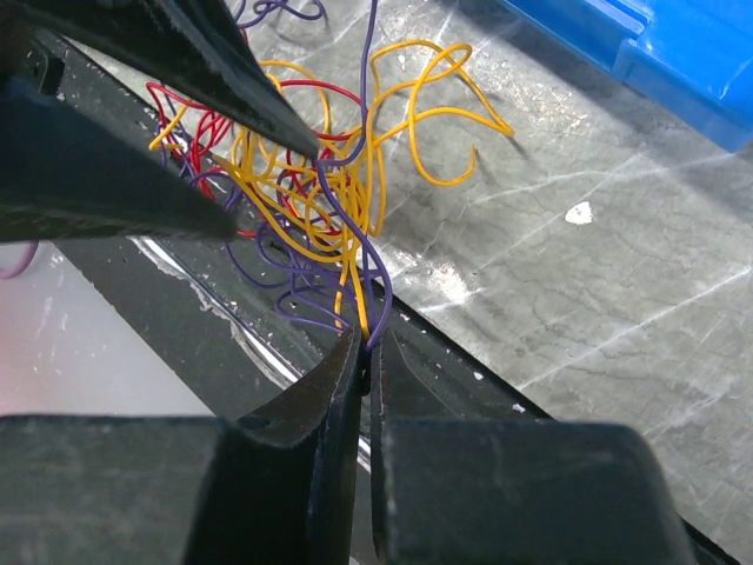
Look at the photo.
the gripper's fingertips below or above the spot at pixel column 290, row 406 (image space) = above
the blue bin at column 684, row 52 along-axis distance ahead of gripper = 1.4 in
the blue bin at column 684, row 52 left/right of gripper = right
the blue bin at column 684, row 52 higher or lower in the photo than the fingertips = higher
